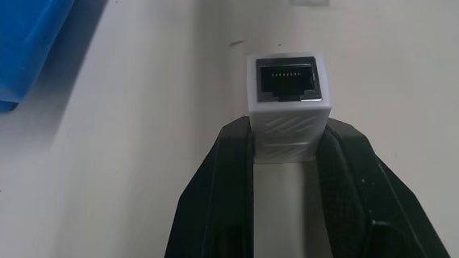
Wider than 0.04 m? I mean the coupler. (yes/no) No
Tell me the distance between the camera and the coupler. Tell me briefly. Maybe 0.079 m.
